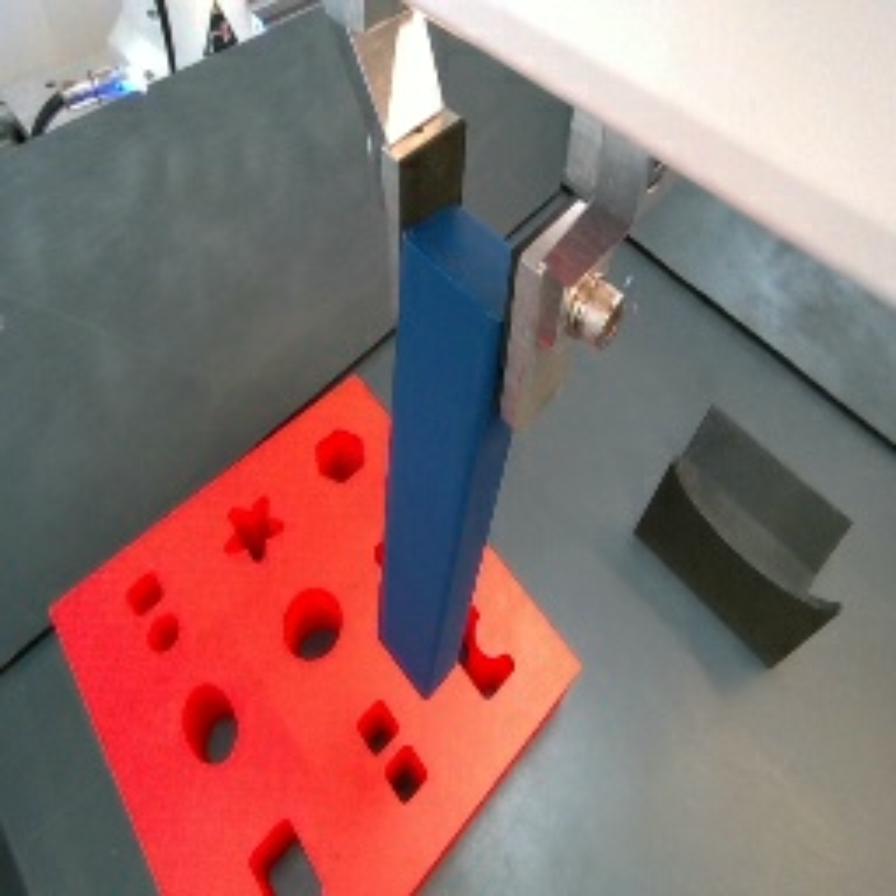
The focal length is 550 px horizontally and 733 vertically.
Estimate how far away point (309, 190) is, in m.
0.46
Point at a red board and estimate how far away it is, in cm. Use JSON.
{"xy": [176, 631], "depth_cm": 34.4}
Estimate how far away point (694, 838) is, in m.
0.34
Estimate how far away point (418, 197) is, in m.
0.14
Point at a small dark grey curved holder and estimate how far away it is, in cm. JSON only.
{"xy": [743, 526], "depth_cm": 44.3}
